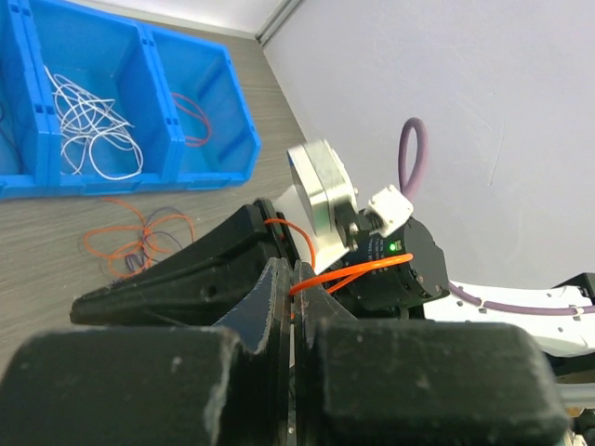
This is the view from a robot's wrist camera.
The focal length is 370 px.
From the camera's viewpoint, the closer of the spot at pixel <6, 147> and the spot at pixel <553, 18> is the spot at pixel <6, 147>.
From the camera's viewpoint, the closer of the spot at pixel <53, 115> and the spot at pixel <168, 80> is the spot at pixel <53, 115>.
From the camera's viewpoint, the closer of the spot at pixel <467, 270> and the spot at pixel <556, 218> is the spot at pixel <556, 218>.
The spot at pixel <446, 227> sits 30 inches from the camera.
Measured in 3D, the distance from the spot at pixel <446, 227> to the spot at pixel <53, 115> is 27 inches.
